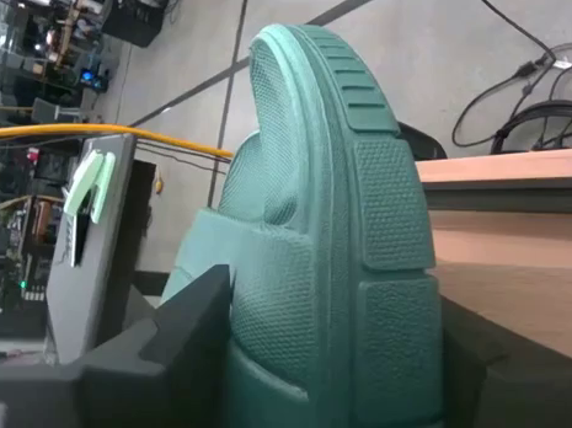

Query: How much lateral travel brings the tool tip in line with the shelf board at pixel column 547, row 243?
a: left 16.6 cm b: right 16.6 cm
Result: b
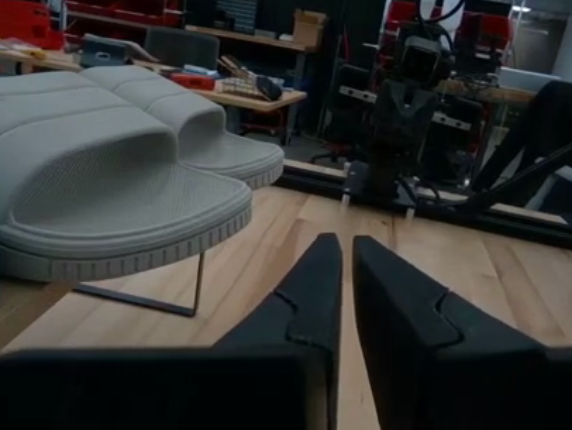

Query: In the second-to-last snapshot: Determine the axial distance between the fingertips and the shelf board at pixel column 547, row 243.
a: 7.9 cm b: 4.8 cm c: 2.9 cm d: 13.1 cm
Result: d
